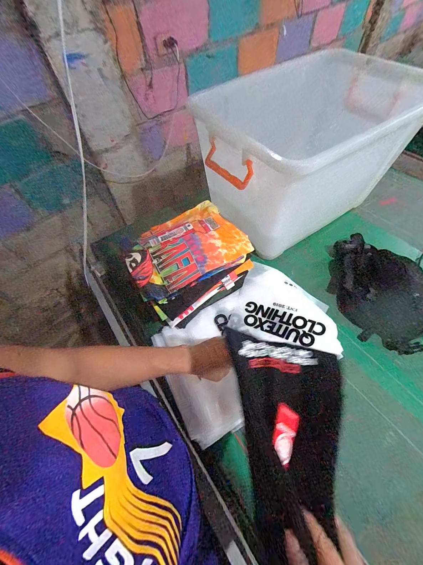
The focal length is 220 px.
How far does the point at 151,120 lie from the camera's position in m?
1.25

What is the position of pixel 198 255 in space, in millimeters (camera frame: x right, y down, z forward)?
(-31, -66, 544)

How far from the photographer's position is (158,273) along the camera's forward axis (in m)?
0.53

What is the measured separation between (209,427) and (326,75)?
113.8 cm

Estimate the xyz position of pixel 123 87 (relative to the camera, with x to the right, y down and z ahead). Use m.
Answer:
(-0.410, -0.908, 1.050)

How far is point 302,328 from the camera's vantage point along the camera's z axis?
1.769 ft

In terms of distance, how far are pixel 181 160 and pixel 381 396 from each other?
5.174 feet

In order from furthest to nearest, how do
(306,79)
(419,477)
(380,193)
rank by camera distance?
1. (380,193)
2. (306,79)
3. (419,477)

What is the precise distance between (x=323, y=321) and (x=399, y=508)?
0.36 m

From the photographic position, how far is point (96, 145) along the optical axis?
3.802ft

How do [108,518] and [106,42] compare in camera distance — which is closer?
[108,518]

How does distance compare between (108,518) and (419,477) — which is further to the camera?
(419,477)

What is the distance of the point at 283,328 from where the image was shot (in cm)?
55.4

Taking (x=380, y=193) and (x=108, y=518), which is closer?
(x=108, y=518)

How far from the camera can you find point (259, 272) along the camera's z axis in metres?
0.64

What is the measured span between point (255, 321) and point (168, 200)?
4.224ft

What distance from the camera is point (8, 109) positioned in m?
0.60

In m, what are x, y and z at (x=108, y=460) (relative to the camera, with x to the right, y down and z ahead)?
(-0.120, 0.207, 0.262)

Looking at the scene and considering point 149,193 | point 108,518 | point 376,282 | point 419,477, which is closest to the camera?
point 108,518

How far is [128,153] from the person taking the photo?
1.25 m

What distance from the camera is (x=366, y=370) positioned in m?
0.54

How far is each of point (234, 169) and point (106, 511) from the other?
2.669ft

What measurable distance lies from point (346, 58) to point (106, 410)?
1.16 meters
